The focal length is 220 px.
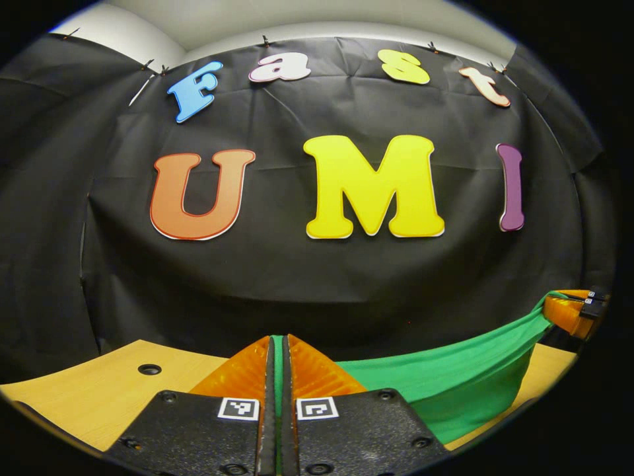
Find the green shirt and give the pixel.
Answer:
[450,383]

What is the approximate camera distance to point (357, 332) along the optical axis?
436mm

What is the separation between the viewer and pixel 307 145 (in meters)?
0.471

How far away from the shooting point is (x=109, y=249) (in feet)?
1.299

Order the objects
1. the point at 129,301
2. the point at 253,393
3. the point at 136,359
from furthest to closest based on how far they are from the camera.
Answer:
the point at 129,301 → the point at 136,359 → the point at 253,393

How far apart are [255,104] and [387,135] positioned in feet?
1.275

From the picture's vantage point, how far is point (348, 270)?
439mm

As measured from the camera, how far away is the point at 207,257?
1.419ft

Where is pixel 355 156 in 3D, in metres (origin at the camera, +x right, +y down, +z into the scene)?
(0.096, -0.215, 0.459)

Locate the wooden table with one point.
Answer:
(113, 390)

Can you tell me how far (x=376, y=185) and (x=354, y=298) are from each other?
283 millimetres

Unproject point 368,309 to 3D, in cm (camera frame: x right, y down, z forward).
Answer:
(11.7, 17.4, 43.2)

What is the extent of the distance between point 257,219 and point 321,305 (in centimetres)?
25.3

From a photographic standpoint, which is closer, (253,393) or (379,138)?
(253,393)

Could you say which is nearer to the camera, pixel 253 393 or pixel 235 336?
pixel 253 393

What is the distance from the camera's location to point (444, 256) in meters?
0.425

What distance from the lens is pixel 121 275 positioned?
41.0 cm

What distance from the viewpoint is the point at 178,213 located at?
0.439 metres

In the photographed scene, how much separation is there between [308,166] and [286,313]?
382 millimetres
